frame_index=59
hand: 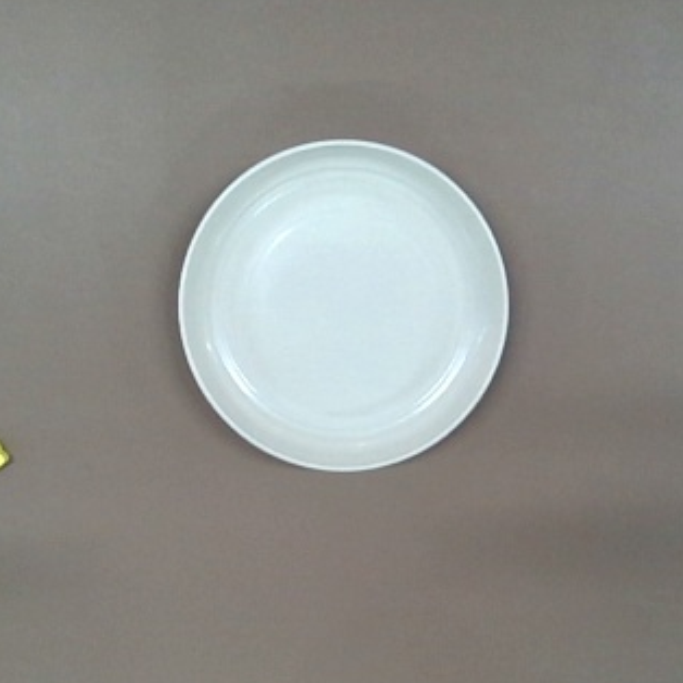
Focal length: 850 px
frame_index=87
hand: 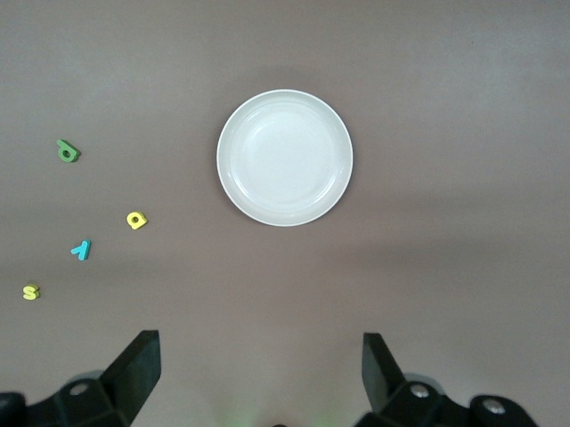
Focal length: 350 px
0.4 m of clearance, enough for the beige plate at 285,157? yes
